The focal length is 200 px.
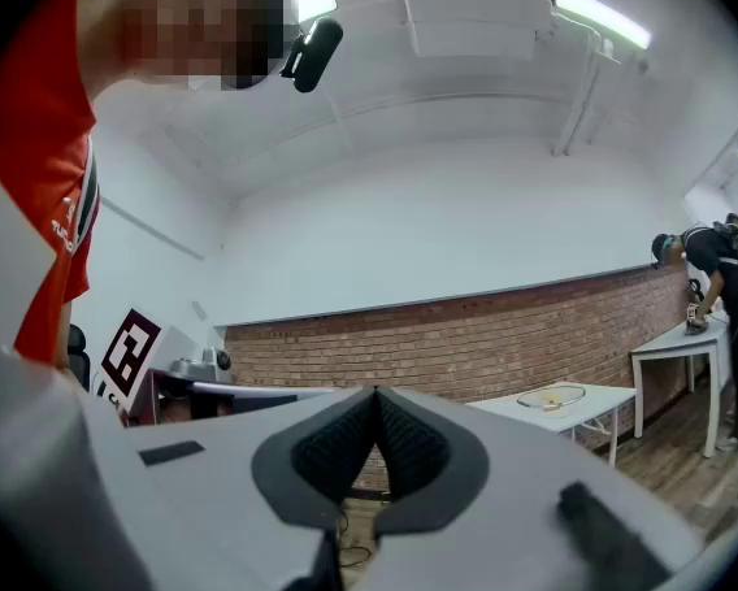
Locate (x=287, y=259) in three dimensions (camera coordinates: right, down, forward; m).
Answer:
(-0.744, -0.330, 1.706)

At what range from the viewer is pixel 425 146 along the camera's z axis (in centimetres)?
173.0

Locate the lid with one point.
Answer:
(552, 398)

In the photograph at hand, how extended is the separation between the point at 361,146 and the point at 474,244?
1.589 metres

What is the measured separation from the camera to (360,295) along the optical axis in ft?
4.615

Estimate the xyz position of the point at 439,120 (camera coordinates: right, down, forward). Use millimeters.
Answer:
(707, -1782, 1504)

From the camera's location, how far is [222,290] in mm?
1858

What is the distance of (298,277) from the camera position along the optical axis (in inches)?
63.31

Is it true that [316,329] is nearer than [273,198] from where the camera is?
Yes

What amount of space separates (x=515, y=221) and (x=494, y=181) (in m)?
0.466

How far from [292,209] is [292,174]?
0.593 meters

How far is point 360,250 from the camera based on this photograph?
1.521m

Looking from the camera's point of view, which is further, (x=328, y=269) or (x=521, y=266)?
(x=328, y=269)

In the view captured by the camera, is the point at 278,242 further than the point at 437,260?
Yes

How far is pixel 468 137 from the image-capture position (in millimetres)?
1635

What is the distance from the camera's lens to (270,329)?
1.709m

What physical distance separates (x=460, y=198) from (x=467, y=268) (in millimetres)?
656

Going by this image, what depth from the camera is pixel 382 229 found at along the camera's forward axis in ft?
5.014
